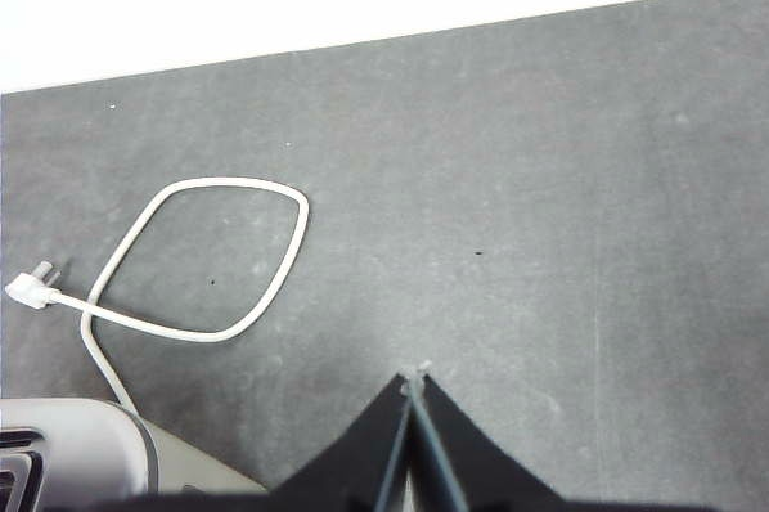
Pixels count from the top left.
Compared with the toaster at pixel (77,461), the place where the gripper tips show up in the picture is higher.
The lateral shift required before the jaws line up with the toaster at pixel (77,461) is 13.4 cm to the left.
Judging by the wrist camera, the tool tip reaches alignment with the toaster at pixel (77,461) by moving down.
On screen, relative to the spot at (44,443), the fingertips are higher.
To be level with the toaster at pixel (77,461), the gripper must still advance 7.0 cm.
